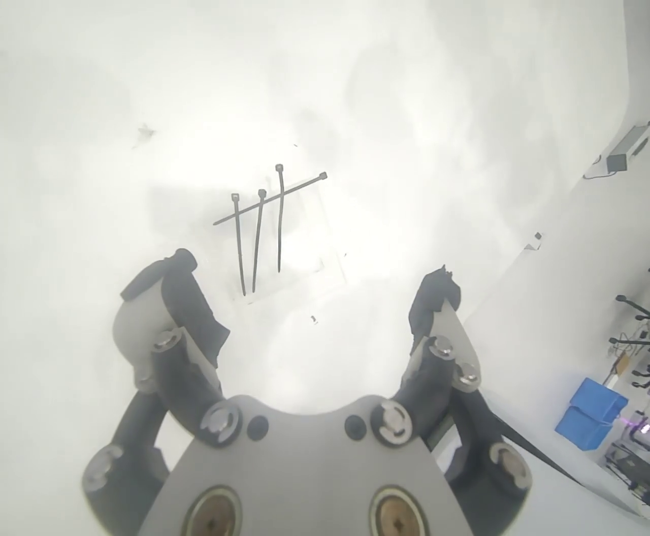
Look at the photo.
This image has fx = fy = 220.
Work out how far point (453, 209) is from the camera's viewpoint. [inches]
10.7 in.
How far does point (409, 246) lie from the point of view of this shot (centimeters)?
26.3 cm.
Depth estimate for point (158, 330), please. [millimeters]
82 mm.
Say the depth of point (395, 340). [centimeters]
29.6 cm.
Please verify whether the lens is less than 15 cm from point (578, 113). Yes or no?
No.
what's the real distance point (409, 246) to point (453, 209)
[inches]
2.8 in.
